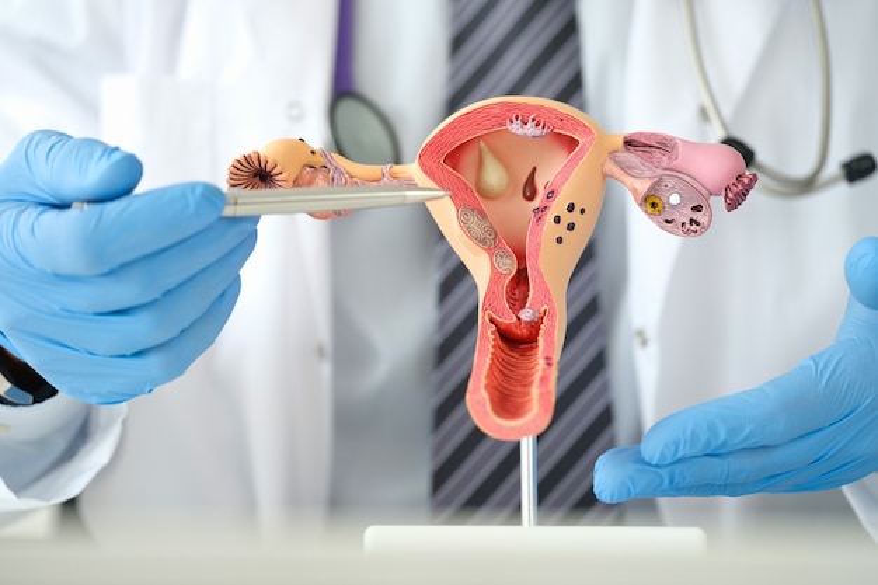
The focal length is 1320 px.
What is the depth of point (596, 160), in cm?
49.5
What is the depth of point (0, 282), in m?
0.53
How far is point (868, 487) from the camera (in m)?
0.61
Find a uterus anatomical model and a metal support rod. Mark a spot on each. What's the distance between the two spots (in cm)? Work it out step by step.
Uterus anatomical model: at (522, 223), depth ≈ 50.8 cm
Metal support rod: at (529, 480), depth ≈ 46.9 cm
Offset across the image ≈ 9.3 cm
Depth offset = 50.8 - 46.9 = 3.9 cm
Distance = sqrt(offset across the image^2 + depth offset^2) = sqrt(9.3^2 + 3.9^2) = 10.1 cm
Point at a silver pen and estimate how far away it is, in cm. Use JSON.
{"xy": [324, 199], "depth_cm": 45.7}
